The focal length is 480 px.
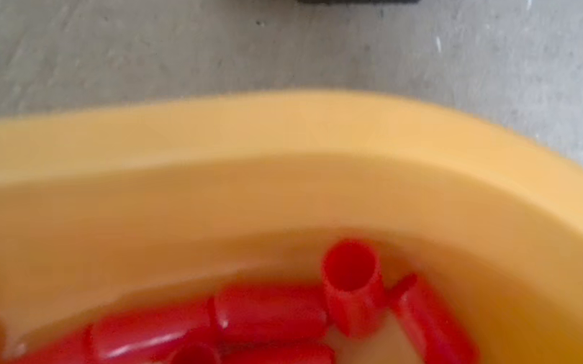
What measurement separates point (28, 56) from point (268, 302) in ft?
0.25

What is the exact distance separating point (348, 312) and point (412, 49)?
0.06m

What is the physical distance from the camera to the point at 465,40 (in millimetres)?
114

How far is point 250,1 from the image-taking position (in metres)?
0.12

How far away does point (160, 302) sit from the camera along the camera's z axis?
104mm

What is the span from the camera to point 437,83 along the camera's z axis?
4.44 inches

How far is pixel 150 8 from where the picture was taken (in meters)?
0.12

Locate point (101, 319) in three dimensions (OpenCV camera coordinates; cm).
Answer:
(-3.5, 2.5, 10.5)

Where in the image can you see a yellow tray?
(252, 138)

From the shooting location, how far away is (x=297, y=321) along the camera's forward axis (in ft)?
0.32

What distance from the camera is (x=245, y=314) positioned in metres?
0.10

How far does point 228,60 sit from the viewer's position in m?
0.12

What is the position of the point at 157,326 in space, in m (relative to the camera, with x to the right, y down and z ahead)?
(-0.023, 0.026, 0.099)
